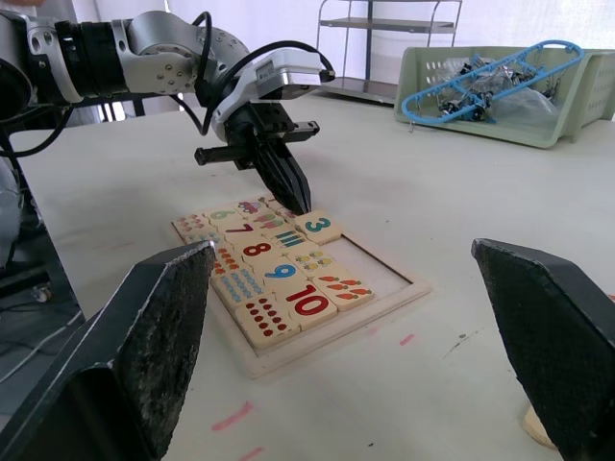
Input: Point (60, 185) and point (171, 331): distance in m?
Output: 0.455 m.
Input: From the camera's point of view, is point (369, 312) more than 0.4 m away?
Output: No.
Input: Give me the depth of point (175, 243). [m]
Output: 0.307 m.
Input: closer to camera: point (403, 141) or point (340, 319)?
Output: Point (340, 319).
Input: In the actual world, point (403, 141) is how far from point (175, 243) in m?
Output: 0.354 m.
Input: Can you tell me which is farther away, point (60, 185) or point (171, 331)?
Output: Point (60, 185).
Input: What is the distance between point (505, 112) and point (369, 312), measured point to point in m?
Output: 0.515 m.
